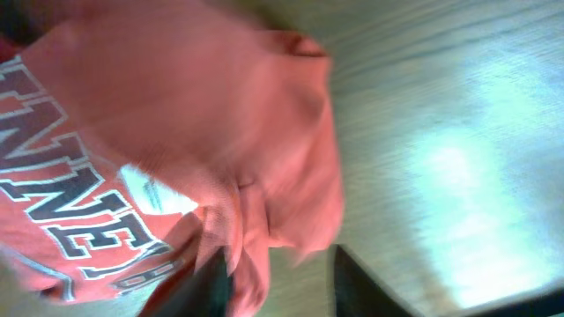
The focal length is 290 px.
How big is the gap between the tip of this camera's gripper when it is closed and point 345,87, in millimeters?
128

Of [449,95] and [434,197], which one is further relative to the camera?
[434,197]

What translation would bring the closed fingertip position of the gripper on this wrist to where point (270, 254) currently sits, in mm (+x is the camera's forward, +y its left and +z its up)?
(156, 9, -50)

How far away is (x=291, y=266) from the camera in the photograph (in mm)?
262

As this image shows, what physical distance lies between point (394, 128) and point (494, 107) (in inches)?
2.91

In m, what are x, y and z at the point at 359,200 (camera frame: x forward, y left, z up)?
(0.232, -0.063, -0.033)

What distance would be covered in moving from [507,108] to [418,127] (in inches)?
2.60

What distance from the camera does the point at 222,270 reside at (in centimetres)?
7.8

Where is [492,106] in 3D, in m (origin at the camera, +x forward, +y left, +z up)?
(0.202, -0.149, 0.038)

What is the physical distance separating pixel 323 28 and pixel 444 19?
74 millimetres

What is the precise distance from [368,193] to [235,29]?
0.509ft

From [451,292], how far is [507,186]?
0.449 ft

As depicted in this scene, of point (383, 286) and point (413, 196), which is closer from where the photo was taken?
point (413, 196)

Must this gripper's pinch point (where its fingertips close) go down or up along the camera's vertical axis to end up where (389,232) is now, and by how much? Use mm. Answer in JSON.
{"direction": "down", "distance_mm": 31}

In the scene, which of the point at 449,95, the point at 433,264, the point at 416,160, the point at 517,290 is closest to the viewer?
the point at 449,95

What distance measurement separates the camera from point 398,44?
0.577 ft

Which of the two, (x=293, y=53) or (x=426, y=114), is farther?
(x=426, y=114)

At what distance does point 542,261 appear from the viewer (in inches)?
11.48

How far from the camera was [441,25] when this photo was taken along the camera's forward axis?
0.567 feet

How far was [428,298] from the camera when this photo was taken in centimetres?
30.5

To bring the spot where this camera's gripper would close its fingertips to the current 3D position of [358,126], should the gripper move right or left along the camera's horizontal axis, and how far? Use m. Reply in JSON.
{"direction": "right", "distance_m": 0.054}

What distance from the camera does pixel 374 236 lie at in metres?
0.253

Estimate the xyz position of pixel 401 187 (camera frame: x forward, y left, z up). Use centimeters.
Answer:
(23.0, -9.5, -2.3)

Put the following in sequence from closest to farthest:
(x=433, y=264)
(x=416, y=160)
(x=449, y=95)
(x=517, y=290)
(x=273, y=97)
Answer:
1. (x=273, y=97)
2. (x=449, y=95)
3. (x=416, y=160)
4. (x=433, y=264)
5. (x=517, y=290)

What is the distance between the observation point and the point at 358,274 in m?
0.071

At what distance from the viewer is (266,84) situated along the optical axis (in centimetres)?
16.3

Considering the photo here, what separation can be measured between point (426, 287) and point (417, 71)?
22.8 cm
